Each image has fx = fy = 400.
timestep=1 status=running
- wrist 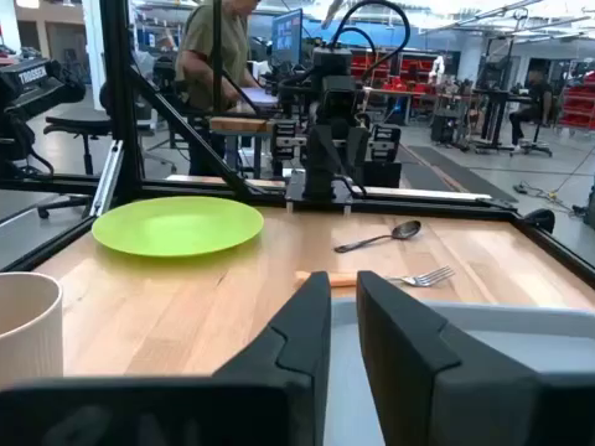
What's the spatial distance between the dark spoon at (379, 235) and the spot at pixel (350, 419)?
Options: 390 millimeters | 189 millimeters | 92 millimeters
390 millimeters
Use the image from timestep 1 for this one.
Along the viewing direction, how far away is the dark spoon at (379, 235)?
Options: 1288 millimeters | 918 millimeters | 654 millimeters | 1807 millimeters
654 millimeters
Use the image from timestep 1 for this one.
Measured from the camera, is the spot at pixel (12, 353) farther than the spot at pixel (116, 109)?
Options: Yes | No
No
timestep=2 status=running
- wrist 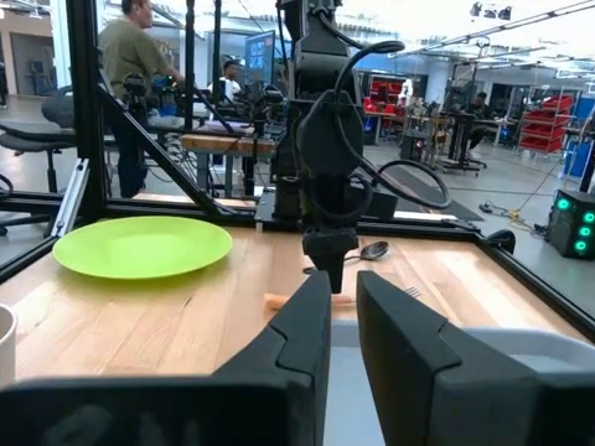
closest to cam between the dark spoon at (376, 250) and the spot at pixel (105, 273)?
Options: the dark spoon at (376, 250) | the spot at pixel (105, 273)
the spot at pixel (105, 273)
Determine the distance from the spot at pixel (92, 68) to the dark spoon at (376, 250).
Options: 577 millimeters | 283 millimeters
577 millimeters
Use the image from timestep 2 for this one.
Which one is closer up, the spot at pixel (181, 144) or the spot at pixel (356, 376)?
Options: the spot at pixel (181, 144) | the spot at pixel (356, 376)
the spot at pixel (356, 376)
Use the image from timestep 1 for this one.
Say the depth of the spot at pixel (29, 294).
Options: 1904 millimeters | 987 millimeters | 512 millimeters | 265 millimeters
265 millimeters
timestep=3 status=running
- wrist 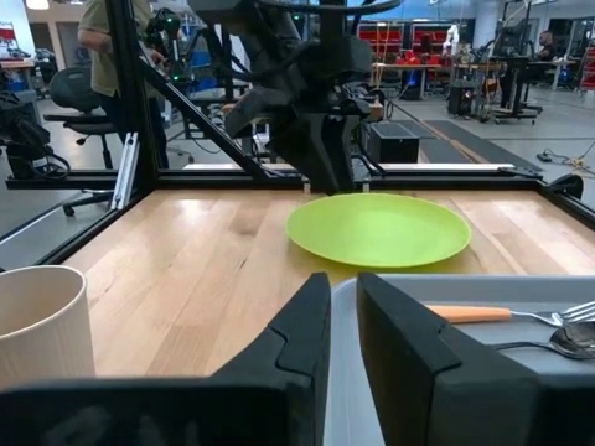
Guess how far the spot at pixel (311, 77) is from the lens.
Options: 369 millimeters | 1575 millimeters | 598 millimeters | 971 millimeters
369 millimeters
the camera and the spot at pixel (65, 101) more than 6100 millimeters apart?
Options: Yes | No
No
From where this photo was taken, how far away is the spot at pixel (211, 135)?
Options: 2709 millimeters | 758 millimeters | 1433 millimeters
758 millimeters
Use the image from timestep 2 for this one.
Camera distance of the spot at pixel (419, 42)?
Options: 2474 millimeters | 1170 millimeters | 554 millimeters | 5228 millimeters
5228 millimeters
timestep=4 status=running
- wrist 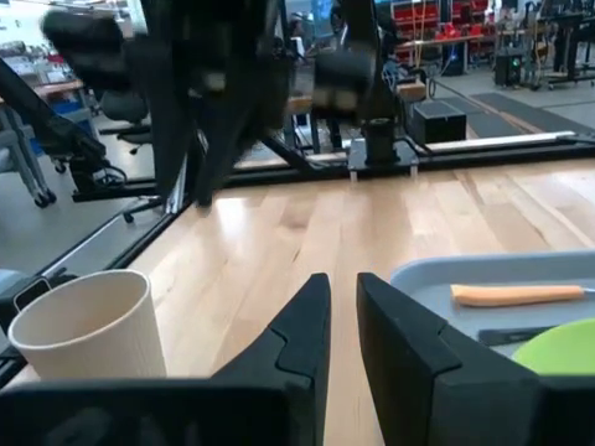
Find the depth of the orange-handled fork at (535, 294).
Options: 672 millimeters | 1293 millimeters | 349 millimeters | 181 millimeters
349 millimeters
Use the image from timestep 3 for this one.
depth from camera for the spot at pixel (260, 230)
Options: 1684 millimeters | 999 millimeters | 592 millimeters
592 millimeters
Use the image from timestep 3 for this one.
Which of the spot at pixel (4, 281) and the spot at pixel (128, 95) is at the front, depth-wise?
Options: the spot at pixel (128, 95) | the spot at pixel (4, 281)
the spot at pixel (4, 281)
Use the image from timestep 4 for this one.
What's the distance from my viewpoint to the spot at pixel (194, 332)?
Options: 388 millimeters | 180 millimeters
388 millimeters
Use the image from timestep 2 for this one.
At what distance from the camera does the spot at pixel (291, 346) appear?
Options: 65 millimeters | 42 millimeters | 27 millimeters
65 millimeters
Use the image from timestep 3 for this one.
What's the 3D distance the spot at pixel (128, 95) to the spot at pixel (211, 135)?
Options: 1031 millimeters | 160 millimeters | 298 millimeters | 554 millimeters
160 millimeters
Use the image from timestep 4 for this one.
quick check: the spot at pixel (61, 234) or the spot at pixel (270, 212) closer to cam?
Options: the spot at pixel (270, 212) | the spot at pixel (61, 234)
the spot at pixel (270, 212)
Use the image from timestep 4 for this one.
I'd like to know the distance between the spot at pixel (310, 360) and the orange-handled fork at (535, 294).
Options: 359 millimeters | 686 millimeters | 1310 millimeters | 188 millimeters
359 millimeters
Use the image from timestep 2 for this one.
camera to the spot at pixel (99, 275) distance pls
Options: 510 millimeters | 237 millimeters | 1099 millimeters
510 millimeters
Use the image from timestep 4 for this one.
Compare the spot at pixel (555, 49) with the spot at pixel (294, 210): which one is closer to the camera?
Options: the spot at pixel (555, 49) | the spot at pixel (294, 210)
the spot at pixel (294, 210)
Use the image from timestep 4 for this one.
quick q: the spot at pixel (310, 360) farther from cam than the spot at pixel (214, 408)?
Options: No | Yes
Yes
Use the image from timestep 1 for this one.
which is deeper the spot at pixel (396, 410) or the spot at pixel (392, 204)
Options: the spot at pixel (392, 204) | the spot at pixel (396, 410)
the spot at pixel (392, 204)
